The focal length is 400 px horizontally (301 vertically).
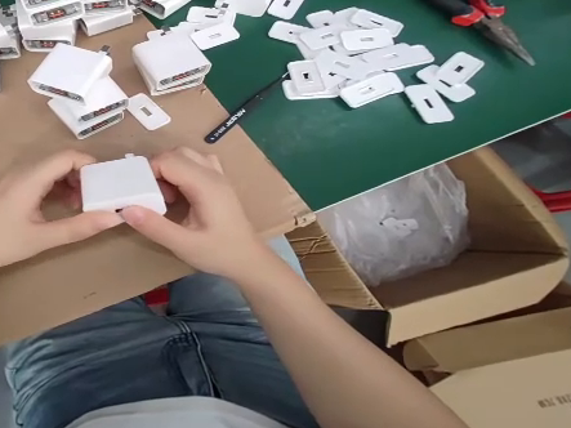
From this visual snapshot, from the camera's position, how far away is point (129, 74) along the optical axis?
351mm

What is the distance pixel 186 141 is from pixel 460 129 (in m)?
0.24

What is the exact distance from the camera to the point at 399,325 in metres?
0.89

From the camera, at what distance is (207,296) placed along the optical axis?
20.68 inches

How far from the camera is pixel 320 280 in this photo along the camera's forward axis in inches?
33.62

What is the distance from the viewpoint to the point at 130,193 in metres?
0.25

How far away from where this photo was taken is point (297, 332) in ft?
1.17

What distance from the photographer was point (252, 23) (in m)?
0.41

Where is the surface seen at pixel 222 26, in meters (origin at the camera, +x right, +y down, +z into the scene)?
(-0.044, -0.246, 0.394)

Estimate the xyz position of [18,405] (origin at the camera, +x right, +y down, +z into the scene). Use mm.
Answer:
(-285, 295, 459)

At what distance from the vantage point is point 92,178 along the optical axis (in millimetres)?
253

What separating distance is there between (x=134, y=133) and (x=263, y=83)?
14.1cm

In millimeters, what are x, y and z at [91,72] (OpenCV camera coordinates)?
(-129, -135, 266)

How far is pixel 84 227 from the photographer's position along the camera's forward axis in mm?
234

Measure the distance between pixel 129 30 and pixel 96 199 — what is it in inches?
10.27
